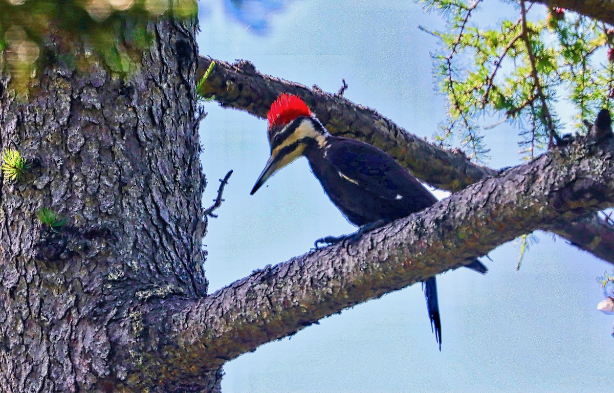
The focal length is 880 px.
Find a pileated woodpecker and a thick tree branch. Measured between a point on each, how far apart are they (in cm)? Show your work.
Pileated woodpecker: pixel (349, 177), depth ≈ 98.7 cm
Thick tree branch: pixel (338, 122), depth ≈ 112.8 cm
Gap across the image ≈ 7.3 cm
Depth gap = 112.8 − 98.7 = 14.1 cm
Straight-line distance = √(gap across the image² + depth gap²) = √(7.3² + 14.1²) = 15.9 cm
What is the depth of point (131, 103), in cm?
84.4
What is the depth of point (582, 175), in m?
0.649
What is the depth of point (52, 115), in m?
0.819
